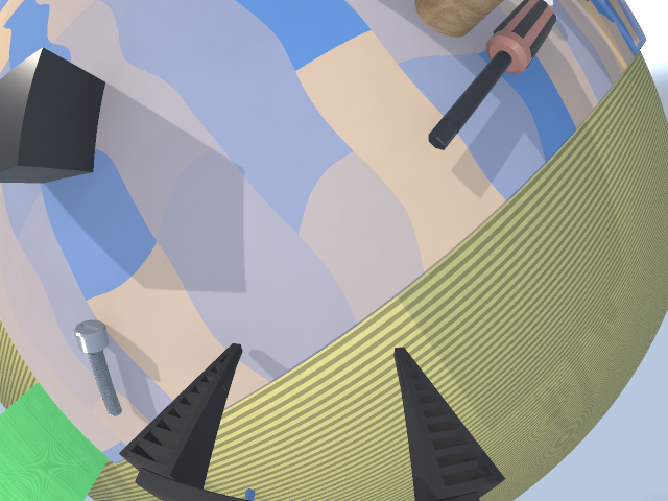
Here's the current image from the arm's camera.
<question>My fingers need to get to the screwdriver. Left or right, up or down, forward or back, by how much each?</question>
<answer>Right: 3.5 inches / up: 5.2 inches / forward: 1.3 inches.</answer>
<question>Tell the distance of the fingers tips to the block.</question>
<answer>5.8 inches.</answer>
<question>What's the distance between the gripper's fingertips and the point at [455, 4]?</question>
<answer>6.3 inches.</answer>
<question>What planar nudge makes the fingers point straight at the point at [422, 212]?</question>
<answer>Right: 1.7 inches / up: 2.0 inches.</answer>
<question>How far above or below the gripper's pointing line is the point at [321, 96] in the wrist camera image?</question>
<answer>Up: 3.9 inches.</answer>
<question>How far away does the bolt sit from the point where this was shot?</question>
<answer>3.4 inches.</answer>
